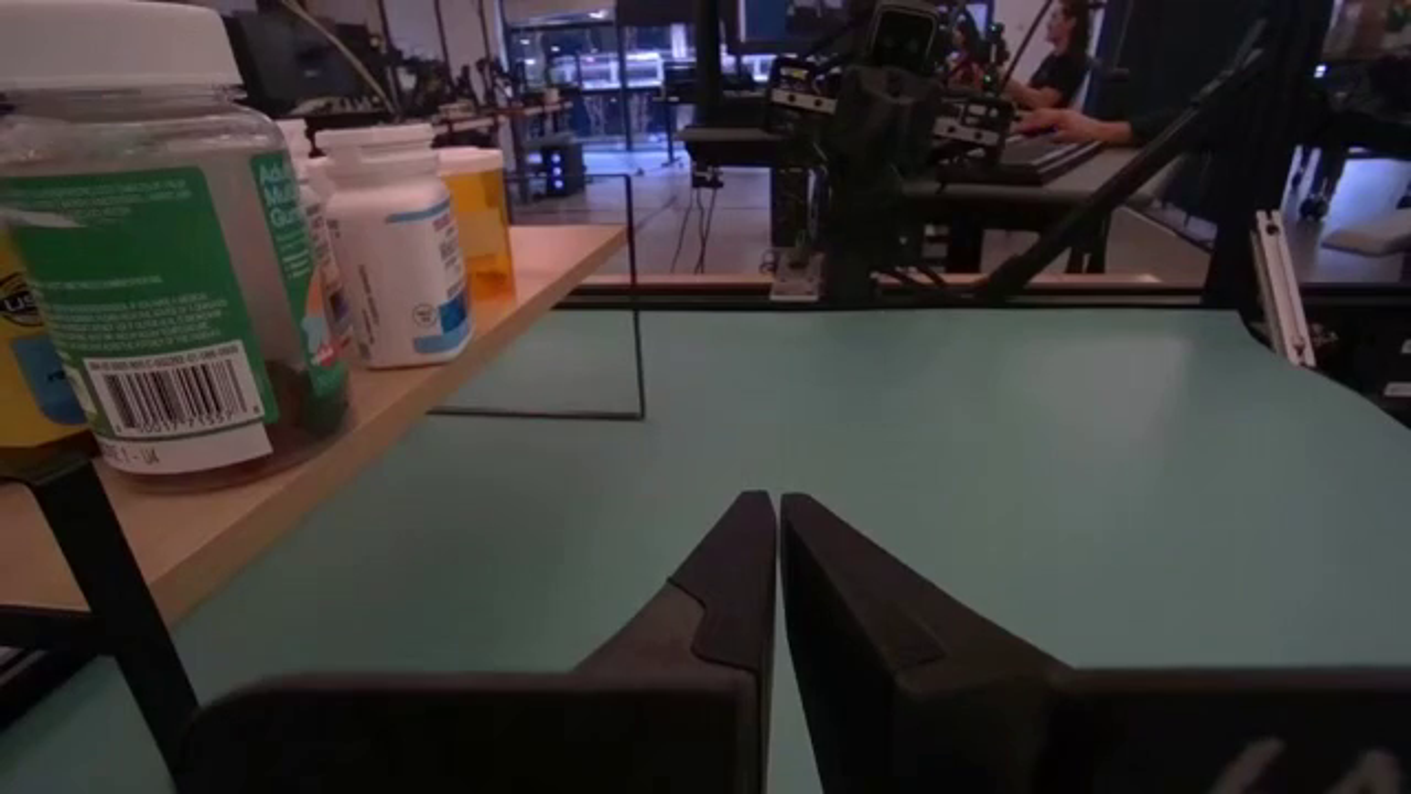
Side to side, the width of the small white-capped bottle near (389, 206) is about 0.04 metres.
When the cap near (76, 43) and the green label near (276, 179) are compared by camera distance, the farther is the green label.
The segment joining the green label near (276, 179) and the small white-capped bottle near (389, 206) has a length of 0.06 metres.
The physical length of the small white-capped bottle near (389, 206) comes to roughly 0.08 metres.
